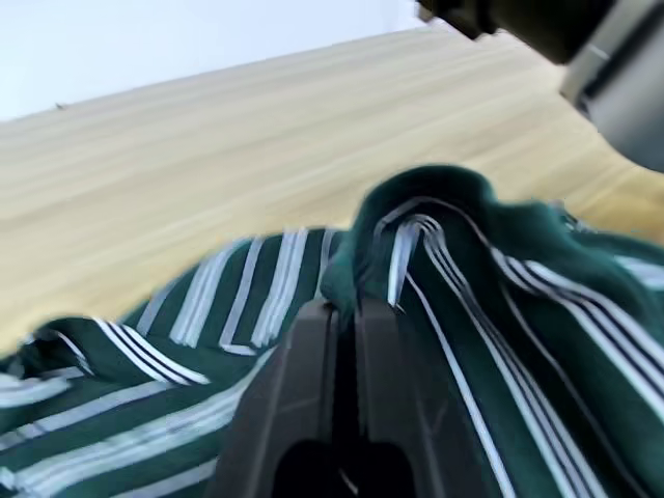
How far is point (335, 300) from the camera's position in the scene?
8.3 centimetres

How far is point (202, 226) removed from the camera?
0.230 m

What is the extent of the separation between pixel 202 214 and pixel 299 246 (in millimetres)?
112

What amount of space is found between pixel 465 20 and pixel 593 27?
5.5cm

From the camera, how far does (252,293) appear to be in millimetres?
160

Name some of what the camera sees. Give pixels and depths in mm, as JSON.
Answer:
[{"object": "cloth", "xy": [414, 222], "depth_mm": 120}]

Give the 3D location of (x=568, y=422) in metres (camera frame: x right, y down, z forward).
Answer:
(0.066, 0.044, 0.090)

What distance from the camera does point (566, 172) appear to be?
0.243 meters

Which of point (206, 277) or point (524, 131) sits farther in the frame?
point (524, 131)

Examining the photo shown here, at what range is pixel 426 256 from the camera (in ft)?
0.385

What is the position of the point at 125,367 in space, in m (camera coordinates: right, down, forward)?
(-0.090, 0.041, 0.133)

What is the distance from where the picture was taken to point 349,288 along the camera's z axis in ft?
0.285

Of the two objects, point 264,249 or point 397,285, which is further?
point 264,249

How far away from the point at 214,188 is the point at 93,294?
12.8 centimetres

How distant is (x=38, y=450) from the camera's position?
0.112m

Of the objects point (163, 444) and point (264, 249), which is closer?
point (163, 444)

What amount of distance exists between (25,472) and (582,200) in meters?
0.318

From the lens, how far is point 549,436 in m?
0.092
